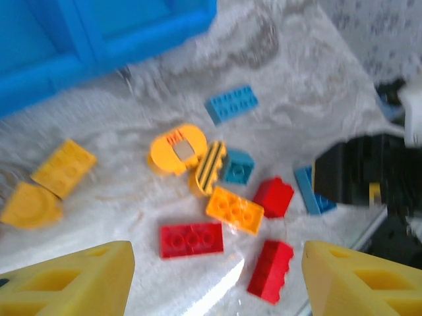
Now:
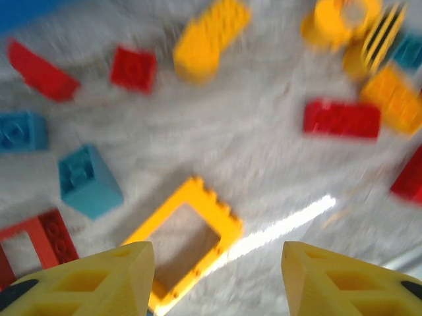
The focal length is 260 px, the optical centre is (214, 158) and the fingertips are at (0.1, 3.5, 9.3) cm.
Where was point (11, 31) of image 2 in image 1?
out of view
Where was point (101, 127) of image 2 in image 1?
out of view
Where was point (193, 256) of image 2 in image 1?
out of view
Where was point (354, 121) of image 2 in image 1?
[201, 237]
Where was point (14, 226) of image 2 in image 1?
out of view
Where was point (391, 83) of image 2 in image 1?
[226, 199]
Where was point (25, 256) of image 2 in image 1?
out of view
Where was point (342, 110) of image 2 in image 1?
[189, 230]
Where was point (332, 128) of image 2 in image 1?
[182, 248]
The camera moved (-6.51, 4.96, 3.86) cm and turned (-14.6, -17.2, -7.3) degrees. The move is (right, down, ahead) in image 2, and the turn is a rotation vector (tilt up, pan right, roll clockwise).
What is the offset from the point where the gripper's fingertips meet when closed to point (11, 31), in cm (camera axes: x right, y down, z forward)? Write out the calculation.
Match in image 1: out of view, so can't triangulate
Depth ≈ 22.4 cm
Right of the camera ≈ -17.7 cm
Down from the camera ≈ -11.1 cm
From the fingertips = (right, down, depth) − fingertips = (-17.7, -11.1, 22.4) − (0.1, 3.5, 9.3) = (-17.8, -14.6, 13.1) cm
Would closing now pinch that exact spot? no
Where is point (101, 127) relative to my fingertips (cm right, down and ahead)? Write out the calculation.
Match in image 1: out of view, so can't triangulate
Depth ≈ 23.2 cm
Right of the camera = (x − centre x) × depth ÷ focal length = (101 − 214) × 23.2 ÷ 260 = -10.1 cm
Down from the camera = (y − centre y) × depth ÷ focal length = (127 − 158) × 23.2 ÷ 260 = -2.8 cm
From the fingertips = (right, down, depth) − fingertips = (-10.1, -2.8, 23.2) − (0.1, 3.5, 9.3) = (-10.2, -6.3, 13.9) cm
Would closing now pinch that exact spot? no
